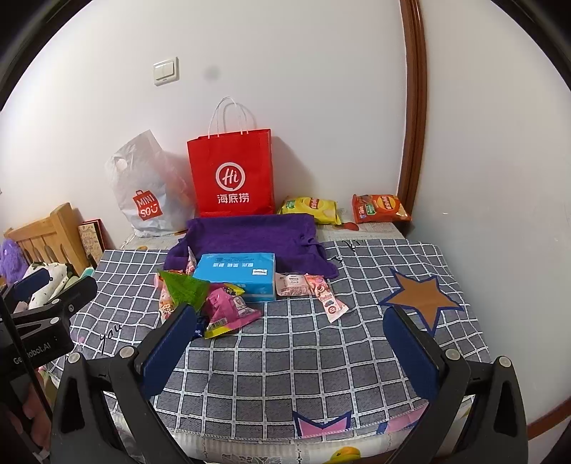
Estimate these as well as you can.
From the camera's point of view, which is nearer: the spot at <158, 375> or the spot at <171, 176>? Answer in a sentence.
Comparing how far the spot at <158, 375> and the spot at <171, 176> are from the camera, the nearer is the spot at <158, 375>.
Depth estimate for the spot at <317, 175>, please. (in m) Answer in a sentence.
The depth of the spot at <317, 175> is 0.699 metres.
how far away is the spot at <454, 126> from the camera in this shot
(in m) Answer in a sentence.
The spot at <454, 126> has a depth from the camera of 0.412 metres.
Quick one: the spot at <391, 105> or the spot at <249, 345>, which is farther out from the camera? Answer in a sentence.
Of the spot at <249, 345> and the spot at <391, 105>, the more distant from the viewpoint is the spot at <391, 105>.
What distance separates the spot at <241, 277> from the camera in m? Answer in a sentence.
From where the picture was taken, the spot at <241, 277> is about 0.381 metres away.
